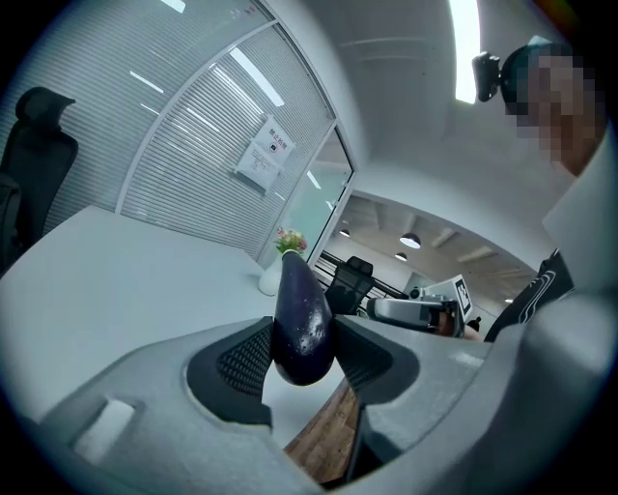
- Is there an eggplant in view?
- Yes
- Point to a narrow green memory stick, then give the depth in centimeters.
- Not visible
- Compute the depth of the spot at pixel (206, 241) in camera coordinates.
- 85 cm
